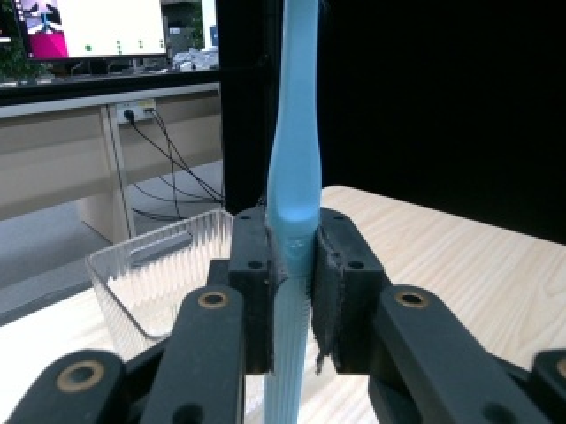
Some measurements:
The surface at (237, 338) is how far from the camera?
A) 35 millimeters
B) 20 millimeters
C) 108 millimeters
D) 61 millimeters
D

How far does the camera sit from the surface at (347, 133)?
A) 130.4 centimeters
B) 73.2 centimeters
A

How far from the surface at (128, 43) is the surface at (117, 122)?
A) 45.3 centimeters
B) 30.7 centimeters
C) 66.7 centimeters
A

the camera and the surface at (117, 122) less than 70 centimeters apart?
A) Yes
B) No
B

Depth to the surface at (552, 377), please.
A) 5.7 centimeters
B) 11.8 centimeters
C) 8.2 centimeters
A

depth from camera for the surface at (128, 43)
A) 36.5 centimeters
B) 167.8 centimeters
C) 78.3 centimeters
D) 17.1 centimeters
B

